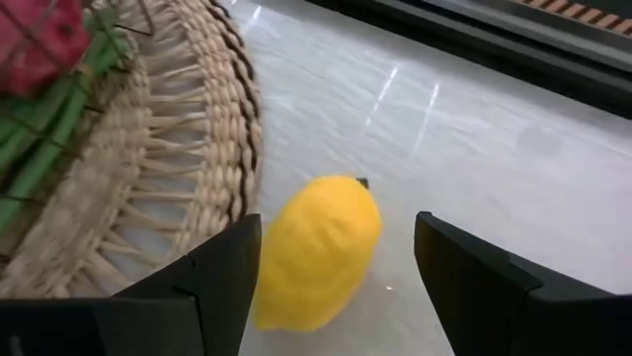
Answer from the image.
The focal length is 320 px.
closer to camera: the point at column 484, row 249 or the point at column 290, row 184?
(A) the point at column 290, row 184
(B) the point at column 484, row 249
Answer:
B
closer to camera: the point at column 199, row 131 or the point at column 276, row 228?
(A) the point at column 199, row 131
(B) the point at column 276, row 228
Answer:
B
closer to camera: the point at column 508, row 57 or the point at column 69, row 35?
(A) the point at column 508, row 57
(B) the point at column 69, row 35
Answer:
B
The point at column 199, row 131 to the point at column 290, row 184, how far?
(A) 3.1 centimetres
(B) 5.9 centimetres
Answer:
B
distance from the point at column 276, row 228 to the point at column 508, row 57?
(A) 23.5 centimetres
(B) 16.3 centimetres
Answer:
B
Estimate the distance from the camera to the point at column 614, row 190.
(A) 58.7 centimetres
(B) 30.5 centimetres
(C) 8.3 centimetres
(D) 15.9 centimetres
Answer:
D
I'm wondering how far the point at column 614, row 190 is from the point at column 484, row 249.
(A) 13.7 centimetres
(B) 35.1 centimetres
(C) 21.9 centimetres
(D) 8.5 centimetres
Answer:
A
